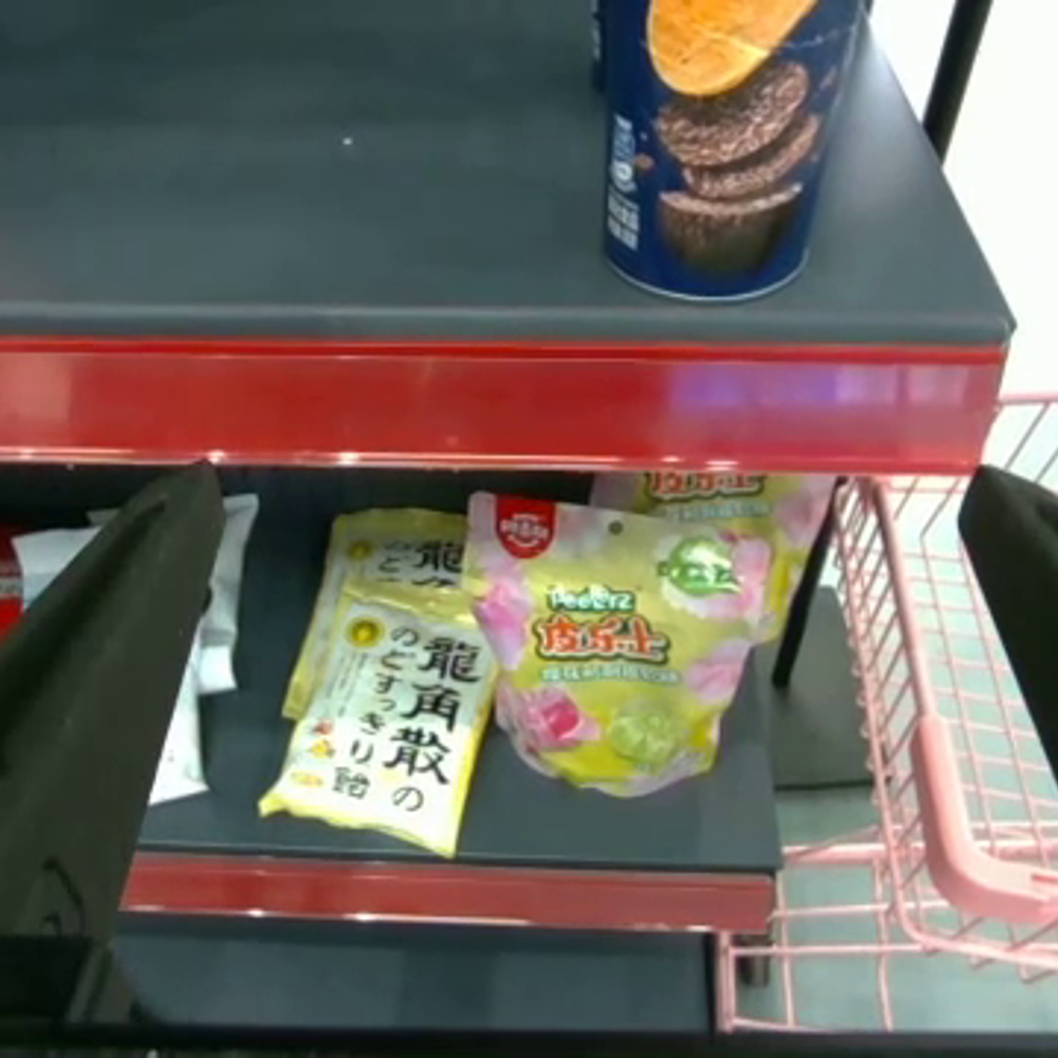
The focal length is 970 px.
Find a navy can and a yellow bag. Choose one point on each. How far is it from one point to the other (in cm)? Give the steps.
Navy can: at (721, 133), depth ≈ 25.5 cm
Yellow bag: at (401, 677), depth ≈ 66.2 cm
Offset across the image ≈ 24.2 cm
Depth offset = 66.2 − 25.5 = 40.7 cm
Total distance = √(offset across the image² + depth offset²) = √(24.2² + 40.7²) = 47.4 cm
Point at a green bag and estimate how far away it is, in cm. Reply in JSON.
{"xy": [624, 636], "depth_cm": 54.8}
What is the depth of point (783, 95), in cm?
25.0
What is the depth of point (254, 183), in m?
0.360
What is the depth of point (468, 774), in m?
0.630
